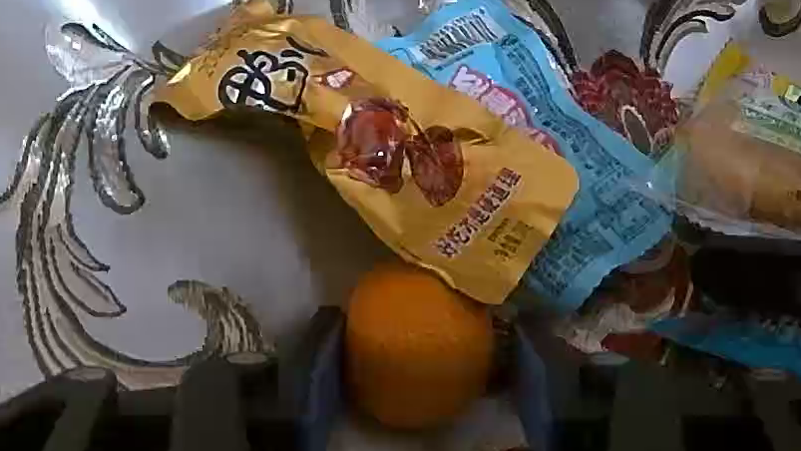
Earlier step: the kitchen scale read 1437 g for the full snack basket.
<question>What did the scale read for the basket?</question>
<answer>1437 g</answer>
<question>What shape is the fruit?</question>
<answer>The fruit is round, like a ball.</answer>
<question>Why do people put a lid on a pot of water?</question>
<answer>A lid traps heat so the water boils faster.</answer>
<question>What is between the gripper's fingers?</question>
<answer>A round orange fruit</answer>
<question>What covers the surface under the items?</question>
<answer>Cloth</answer>
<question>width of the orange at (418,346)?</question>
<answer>The orange at (418,346): about 1.2 inches.</answer>
